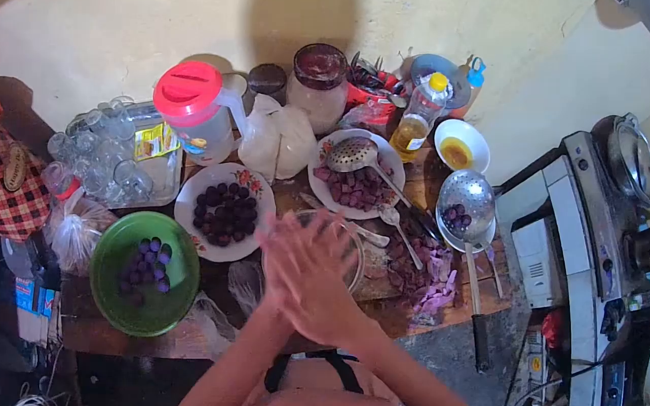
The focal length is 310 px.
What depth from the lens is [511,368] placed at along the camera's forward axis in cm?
136.2

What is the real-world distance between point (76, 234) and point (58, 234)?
52mm

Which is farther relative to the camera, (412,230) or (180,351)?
(412,230)

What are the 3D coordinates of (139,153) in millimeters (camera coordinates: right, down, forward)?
(-455, -124, 665)

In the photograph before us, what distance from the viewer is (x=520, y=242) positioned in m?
1.488

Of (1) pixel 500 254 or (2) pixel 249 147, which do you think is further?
(1) pixel 500 254

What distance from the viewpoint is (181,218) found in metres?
0.605

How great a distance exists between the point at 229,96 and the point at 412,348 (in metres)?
1.320

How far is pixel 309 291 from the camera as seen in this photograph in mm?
316

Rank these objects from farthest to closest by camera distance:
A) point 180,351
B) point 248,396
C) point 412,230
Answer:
point 412,230 > point 180,351 > point 248,396

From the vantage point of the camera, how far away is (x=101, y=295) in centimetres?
48.1

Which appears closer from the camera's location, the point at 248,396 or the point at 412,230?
the point at 248,396

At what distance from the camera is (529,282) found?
1.456 metres

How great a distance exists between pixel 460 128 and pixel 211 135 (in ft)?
1.928

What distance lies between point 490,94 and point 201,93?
2.664ft

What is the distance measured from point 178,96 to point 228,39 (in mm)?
178

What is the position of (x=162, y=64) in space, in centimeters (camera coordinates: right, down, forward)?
(-35.2, -31.1, 57.3)

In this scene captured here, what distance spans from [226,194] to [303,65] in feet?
1.053

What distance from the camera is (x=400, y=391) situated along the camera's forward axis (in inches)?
12.81

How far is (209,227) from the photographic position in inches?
23.96

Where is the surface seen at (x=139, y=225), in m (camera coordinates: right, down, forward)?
(-0.383, 0.047, 0.565)

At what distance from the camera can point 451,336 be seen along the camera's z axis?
134.0 centimetres

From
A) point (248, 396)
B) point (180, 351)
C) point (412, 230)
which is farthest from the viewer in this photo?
point (412, 230)
